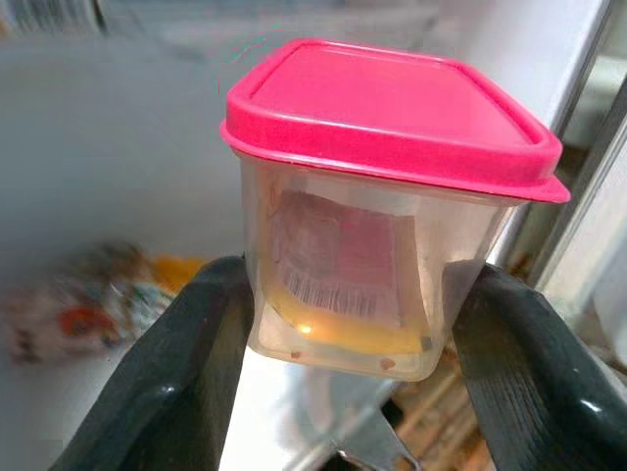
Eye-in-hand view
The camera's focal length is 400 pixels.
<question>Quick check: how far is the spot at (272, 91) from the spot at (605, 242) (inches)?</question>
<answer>about 10.7 inches</answer>
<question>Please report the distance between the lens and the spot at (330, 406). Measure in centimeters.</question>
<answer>about 23.1 centimeters</answer>
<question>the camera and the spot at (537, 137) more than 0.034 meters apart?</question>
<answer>yes</answer>
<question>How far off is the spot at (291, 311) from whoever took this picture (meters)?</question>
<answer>about 0.098 meters</answer>
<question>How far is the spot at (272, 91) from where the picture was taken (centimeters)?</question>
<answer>about 7.7 centimeters</answer>
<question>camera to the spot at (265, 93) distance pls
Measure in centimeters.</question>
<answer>about 7.6 centimeters</answer>
